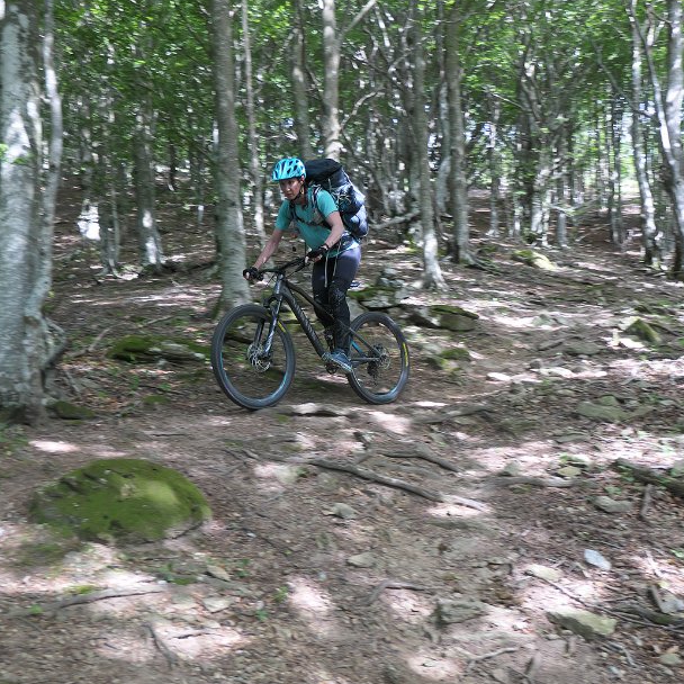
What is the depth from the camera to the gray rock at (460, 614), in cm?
405.9
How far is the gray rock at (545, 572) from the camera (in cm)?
446.9
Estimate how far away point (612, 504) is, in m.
5.309
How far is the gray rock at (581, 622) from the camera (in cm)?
399.6
